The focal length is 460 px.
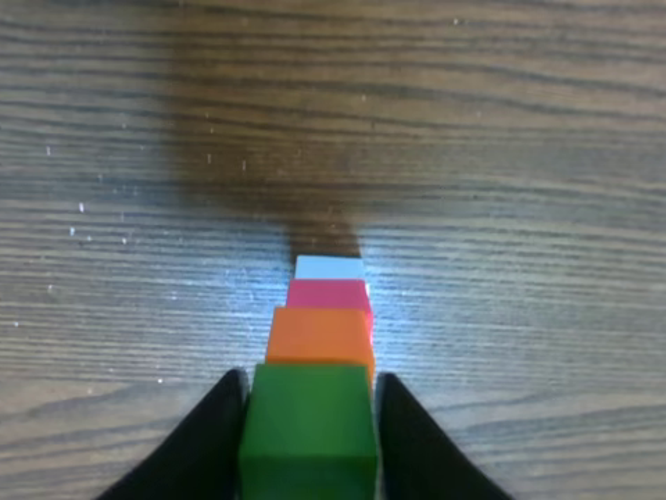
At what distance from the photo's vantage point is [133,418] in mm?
204

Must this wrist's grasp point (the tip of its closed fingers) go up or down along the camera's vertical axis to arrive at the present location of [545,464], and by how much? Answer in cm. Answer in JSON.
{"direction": "down", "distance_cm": 7.1}

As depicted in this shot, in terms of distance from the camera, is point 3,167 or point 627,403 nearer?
point 3,167

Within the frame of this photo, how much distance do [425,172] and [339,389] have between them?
0.110 metres

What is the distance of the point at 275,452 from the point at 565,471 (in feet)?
0.680

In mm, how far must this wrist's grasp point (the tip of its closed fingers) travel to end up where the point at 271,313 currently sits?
93

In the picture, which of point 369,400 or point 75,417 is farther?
point 75,417

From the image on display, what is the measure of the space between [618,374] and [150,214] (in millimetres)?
211

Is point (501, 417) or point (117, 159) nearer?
point (117, 159)

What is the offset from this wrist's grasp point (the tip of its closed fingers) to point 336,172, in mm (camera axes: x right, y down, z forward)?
(6, -61, 73)

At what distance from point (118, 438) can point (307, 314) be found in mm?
146

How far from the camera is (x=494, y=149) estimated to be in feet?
0.565

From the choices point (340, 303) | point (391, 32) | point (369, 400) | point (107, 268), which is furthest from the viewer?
point (107, 268)

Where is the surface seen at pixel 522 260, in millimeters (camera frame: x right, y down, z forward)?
(76, 4, 187)

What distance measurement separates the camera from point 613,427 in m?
0.215

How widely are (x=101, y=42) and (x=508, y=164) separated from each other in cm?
15.3

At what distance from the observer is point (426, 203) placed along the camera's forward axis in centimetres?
17.7

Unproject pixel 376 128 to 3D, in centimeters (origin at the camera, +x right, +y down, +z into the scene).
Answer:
(1.6, -4.4, 16.8)

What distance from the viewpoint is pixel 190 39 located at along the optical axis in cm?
15.6

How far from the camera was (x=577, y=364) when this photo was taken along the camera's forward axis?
0.666ft

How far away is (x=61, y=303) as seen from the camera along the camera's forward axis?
0.184m

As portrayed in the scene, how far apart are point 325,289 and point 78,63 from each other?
0.118m

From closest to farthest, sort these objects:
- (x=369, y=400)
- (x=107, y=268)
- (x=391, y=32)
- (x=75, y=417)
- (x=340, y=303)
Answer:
1. (x=369, y=400)
2. (x=340, y=303)
3. (x=391, y=32)
4. (x=107, y=268)
5. (x=75, y=417)

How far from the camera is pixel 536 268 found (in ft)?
0.616

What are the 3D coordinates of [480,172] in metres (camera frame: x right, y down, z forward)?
(0.056, -0.029, 0.175)

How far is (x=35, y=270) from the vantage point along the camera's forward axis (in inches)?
7.06

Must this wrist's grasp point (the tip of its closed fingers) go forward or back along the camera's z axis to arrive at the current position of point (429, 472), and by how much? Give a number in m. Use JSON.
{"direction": "back", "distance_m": 0.037}
